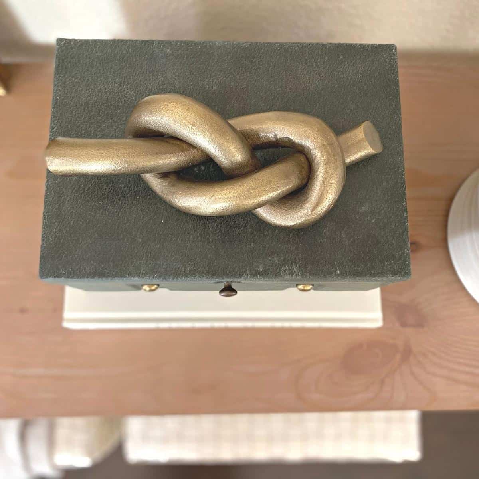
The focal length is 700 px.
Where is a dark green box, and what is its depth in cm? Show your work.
Position in the image: (235, 243)
Edges: (48, 174), (402, 165)
Span in the image = √((402 - 48)² + (174 - 165)²) = 354 px
Physical span ≈ 25.0 cm
Depth = focal length × physical span / span in the image = 700 × 25.0 / 354 = 49.4 cm
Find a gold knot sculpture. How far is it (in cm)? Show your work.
Position in the image: (232, 151)
Edges: (48, 146), (381, 151)
Span in the image = √((381 - 48)² + (151 - 146)²) = 333 px
Physical span ≈ 21.1 cm
Depth = focal length × physical span / span in the image = 700 × 21.1 / 333 = 44.4 cm
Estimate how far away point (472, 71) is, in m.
0.62
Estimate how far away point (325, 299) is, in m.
0.60
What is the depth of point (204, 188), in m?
0.44
